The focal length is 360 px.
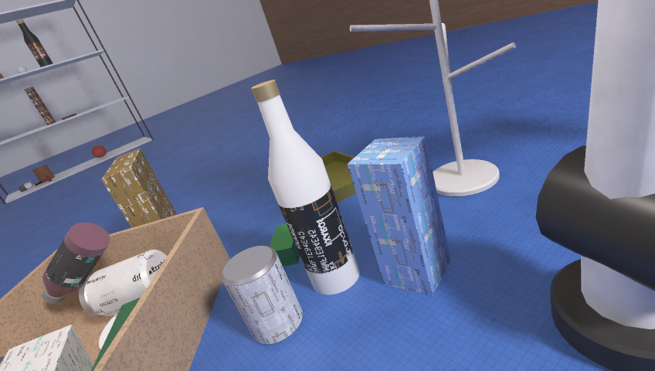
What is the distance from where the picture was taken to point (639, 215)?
0.862ft

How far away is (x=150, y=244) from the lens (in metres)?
0.663

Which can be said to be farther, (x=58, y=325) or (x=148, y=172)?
(x=148, y=172)

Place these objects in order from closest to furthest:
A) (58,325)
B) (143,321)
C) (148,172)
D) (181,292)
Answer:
1. (143,321)
2. (181,292)
3. (58,325)
4. (148,172)

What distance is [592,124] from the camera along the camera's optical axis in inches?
11.22

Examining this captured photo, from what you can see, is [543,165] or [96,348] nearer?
[96,348]

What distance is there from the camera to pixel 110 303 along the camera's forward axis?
22.14 inches

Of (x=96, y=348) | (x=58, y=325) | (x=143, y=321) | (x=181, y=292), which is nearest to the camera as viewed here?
(x=143, y=321)

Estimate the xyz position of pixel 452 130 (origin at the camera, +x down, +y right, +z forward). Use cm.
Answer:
(-9.8, 22.2, 64.5)

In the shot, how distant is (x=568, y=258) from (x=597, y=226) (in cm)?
19.1

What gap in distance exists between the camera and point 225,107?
8.176 feet

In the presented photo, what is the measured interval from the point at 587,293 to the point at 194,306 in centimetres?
48.4

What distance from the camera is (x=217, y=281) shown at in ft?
2.024

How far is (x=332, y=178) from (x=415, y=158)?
471 mm

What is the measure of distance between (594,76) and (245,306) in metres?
0.415

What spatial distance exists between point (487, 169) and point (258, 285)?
472 mm

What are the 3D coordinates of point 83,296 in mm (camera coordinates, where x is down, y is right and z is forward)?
(175, -385, 571)

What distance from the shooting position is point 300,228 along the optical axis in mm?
476

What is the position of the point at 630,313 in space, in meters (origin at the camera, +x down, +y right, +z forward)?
(0.110, 0.261, 0.312)

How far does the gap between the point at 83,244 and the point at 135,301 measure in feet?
0.366

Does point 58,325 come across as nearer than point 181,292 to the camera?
No

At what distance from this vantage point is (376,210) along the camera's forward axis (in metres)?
0.441

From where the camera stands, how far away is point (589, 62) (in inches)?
41.56
